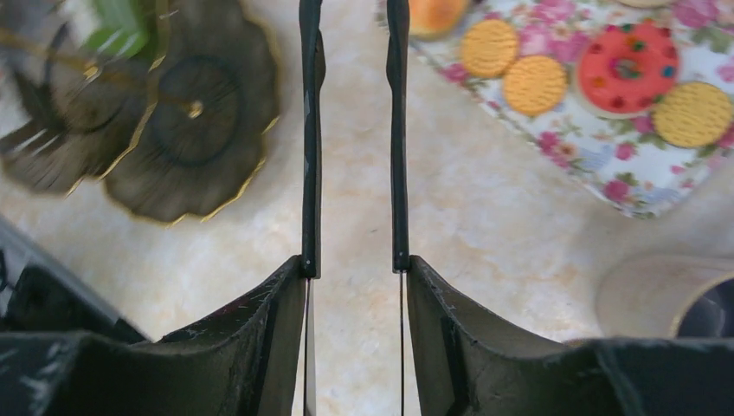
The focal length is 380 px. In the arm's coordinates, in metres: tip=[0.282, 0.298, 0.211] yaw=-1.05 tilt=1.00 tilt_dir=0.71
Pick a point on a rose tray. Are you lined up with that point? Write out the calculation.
Rose tray: at (638, 172)
Going straight down, the gripper lands at: (422, 255)
Offset right in the image ≈ 0.170 m
Offset up in the image ≈ 0.065 m
Image right, in the arm's axes = (cos(yaw), sin(yaw)) = (cos(-1.05), sin(-1.05)) = (0.498, -0.867)
Image up, in the arm's axes = (-sin(yaw), cos(yaw)) = (0.867, 0.498)
Move = offset right × image right + offset up × image up = 0.170 × (0.498, -0.867) + 0.065 × (0.867, 0.498) = (0.141, -0.115) m
Target = tip + move = (0.282, 0.298) + (0.141, -0.115) = (0.423, 0.183) m
Distance to move = √(0.141² + (-0.115)²) = 0.182 m
Lined up (within 0.02 m)? 0.182 ≥ 0.02, so no
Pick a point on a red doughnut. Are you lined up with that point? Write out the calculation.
Red doughnut: at (627, 67)
Going straight down, the gripper lands at: (422, 255)
Offset right in the image ≈ 0.157 m
Offset up in the image ≈ 0.138 m
Image right, in the arm's axes = (cos(yaw), sin(yaw)) = (cos(-1.05), sin(-1.05)) = (0.498, -0.867)
Image up, in the arm's axes = (-sin(yaw), cos(yaw)) = (0.867, 0.498)
Move = offset right × image right + offset up × image up = 0.157 × (0.498, -0.867) + 0.138 × (0.867, 0.498) = (0.198, -0.067) m
Target = tip + move = (0.282, 0.298) + (0.198, -0.067) = (0.480, 0.231) m
Distance to move = √(0.198² + (-0.067)²) = 0.209 m
Lined up (within 0.02 m)? 0.209 ≥ 0.02, so no
